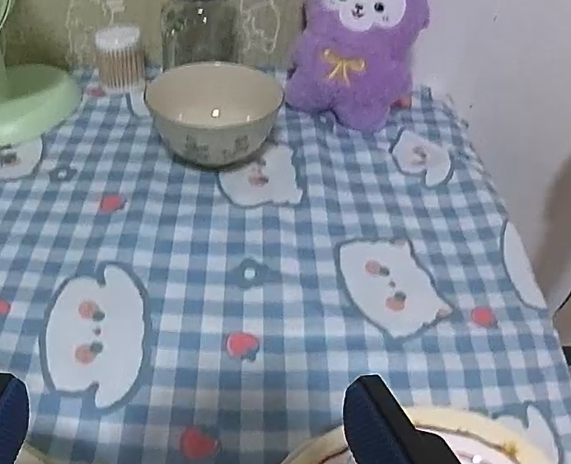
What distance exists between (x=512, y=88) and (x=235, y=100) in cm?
42.7

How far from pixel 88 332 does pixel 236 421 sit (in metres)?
0.12

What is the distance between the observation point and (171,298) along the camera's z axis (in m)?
0.36

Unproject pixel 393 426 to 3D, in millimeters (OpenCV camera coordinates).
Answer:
(24, 40, 101)

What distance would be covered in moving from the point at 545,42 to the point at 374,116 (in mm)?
316

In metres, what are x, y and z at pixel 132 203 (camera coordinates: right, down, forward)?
(-0.134, -0.025, 0.431)

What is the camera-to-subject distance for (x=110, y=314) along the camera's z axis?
1.138 ft

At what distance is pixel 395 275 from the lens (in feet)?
1.34

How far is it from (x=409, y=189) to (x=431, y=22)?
0.847 feet

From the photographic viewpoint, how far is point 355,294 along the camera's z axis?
0.39 m

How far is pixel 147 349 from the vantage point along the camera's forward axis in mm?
332

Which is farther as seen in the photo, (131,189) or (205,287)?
(131,189)

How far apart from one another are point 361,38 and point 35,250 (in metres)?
0.38

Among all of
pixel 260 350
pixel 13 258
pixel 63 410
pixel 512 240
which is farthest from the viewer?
pixel 512 240

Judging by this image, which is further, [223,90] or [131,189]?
[223,90]

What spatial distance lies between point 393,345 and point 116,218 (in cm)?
24.9

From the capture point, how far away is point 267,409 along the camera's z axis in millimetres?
311

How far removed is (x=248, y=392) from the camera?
318mm

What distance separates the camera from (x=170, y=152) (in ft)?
1.61

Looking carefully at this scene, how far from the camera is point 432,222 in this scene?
1.512ft

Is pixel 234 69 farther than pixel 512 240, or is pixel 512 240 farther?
pixel 234 69

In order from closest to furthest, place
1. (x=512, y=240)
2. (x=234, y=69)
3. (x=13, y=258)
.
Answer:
(x=13, y=258) < (x=512, y=240) < (x=234, y=69)

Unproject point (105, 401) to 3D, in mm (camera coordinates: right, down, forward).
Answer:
(-113, 110, 298)
